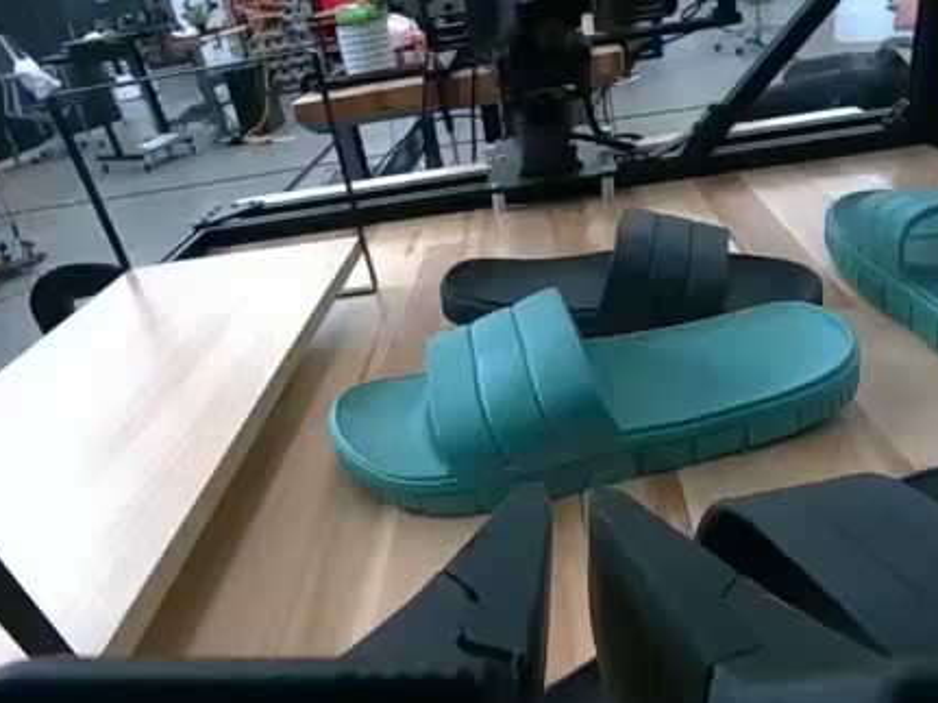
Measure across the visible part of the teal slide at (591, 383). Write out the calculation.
Physical span: about 25.4 cm
Opposite edges: (334, 445), (844, 323)
Span in the image = sqrt((844 - 334)^2 + (445 - 323)^2) = 524 px
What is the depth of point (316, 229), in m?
0.728
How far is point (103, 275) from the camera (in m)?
0.593
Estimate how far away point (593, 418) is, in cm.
30.2
